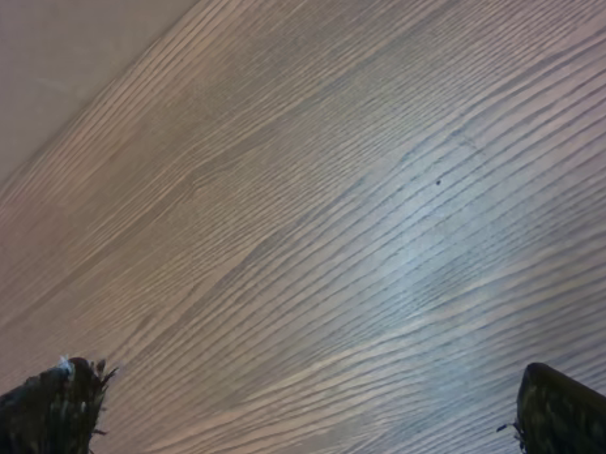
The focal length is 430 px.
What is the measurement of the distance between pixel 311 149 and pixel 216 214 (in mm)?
115

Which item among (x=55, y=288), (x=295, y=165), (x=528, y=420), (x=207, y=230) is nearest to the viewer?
(x=528, y=420)

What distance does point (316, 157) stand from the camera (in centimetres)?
37.7

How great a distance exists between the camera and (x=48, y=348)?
0.504m

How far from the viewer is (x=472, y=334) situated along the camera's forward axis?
1.049 feet

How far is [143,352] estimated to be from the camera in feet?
1.466

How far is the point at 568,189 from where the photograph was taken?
0.976ft

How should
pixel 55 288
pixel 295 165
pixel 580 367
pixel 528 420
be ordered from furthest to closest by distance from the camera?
pixel 55 288
pixel 295 165
pixel 580 367
pixel 528 420

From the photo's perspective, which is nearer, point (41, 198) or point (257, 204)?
point (257, 204)

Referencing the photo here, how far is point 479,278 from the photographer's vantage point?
0.319 metres

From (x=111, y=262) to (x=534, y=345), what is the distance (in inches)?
16.42

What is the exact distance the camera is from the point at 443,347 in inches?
12.90

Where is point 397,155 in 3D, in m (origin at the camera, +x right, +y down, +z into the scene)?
(0.079, -0.059, 0.349)

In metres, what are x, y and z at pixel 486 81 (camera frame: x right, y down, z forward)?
(0.142, -0.113, 0.323)

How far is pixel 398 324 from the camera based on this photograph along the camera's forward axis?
13.47 inches

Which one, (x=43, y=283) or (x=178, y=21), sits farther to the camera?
(x=43, y=283)

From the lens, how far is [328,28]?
0.379m

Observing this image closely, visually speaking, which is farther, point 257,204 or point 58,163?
point 58,163

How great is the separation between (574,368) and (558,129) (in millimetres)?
172

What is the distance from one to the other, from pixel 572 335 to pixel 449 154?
0.522 ft

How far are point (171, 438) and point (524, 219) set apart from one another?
0.387 meters

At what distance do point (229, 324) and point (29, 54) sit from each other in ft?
1.063

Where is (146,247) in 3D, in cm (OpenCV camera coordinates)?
(-16.4, 2.1, 45.1)
